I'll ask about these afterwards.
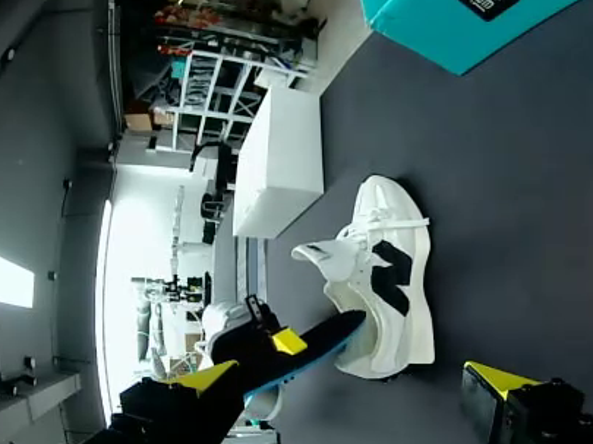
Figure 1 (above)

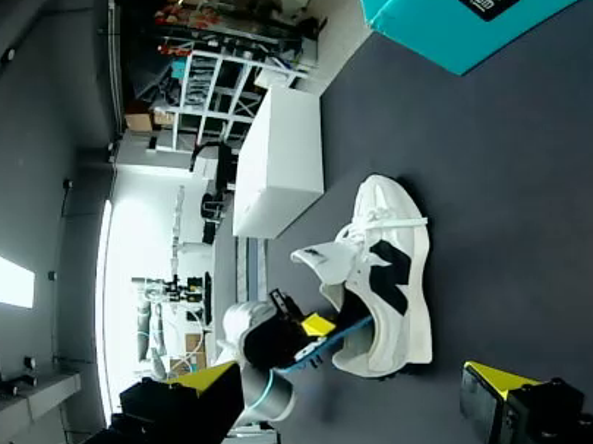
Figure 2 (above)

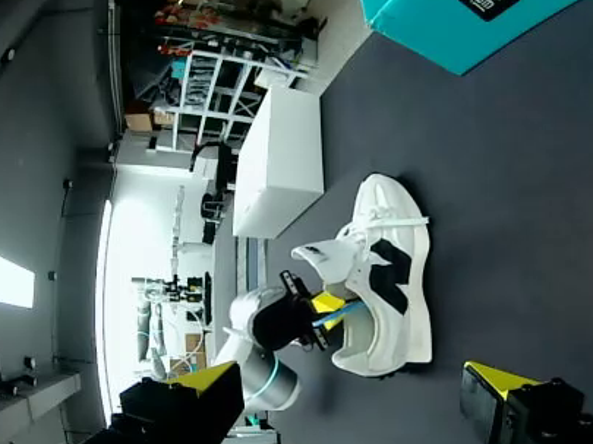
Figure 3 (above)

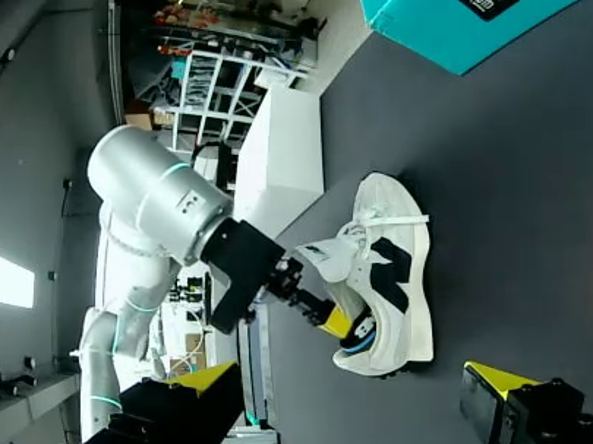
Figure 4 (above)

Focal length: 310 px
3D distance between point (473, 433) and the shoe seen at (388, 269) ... 9.4 in
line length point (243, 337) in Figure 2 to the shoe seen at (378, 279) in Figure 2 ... 8.6 in
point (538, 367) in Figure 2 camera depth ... 8.1 in
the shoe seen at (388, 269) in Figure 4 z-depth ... 14.4 in
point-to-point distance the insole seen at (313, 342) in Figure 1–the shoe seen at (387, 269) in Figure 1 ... 5.0 in
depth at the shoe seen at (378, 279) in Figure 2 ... 14.1 in
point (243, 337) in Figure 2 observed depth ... 16.8 in
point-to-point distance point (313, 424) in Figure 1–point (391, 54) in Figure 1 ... 33.8 in
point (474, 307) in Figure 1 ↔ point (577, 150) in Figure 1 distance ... 8.4 in
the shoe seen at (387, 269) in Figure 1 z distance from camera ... 14.4 in
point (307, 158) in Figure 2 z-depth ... 28.3 in
